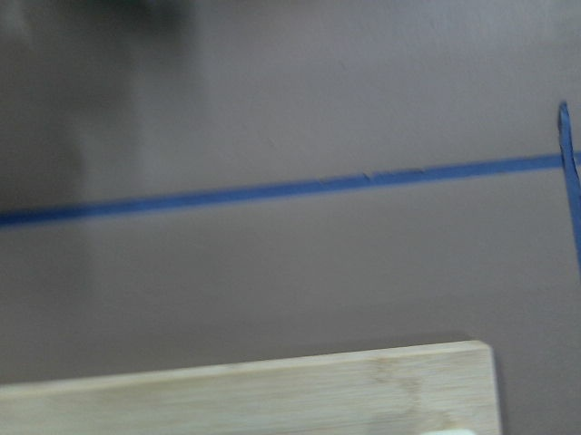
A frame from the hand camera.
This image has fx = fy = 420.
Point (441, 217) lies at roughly 25.6cm from the camera.
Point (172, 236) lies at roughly 25.1cm from the camera.
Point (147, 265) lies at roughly 25.2cm from the camera.
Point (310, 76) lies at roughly 25.4cm from the camera.
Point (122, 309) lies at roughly 25.2cm from the camera.
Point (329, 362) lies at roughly 23.2cm from the camera.
